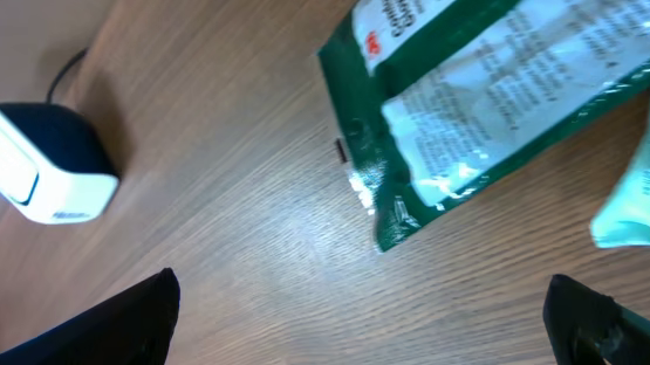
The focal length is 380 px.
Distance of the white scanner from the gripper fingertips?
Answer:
38.7 centimetres
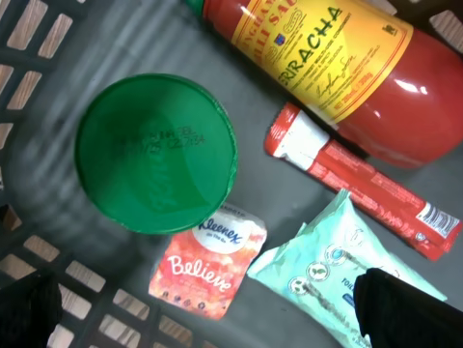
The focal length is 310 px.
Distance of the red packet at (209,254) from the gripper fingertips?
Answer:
10.5 centimetres
